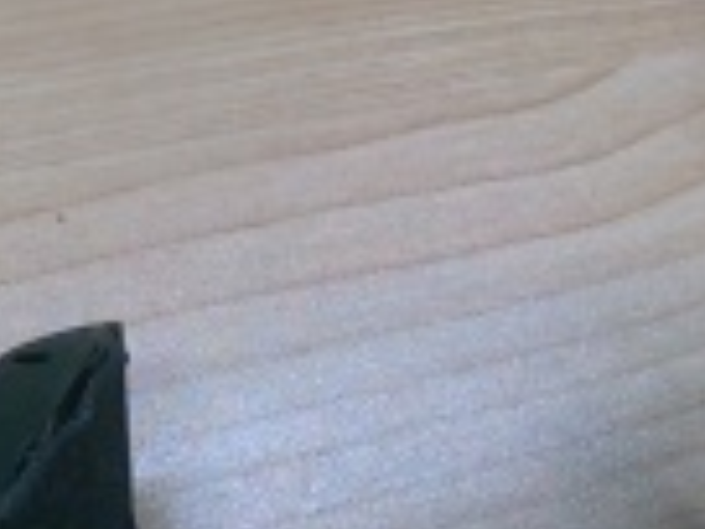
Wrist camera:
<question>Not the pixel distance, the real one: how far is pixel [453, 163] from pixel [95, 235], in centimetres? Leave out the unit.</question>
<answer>4.3</answer>
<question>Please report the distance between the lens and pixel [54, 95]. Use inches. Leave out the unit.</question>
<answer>5.4</answer>
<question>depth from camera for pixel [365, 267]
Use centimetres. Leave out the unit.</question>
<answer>12.6</answer>
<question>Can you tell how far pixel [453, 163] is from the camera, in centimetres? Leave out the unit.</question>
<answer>13.5</answer>
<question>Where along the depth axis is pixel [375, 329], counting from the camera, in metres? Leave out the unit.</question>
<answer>0.122</answer>
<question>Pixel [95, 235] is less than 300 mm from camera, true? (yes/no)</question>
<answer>Yes</answer>
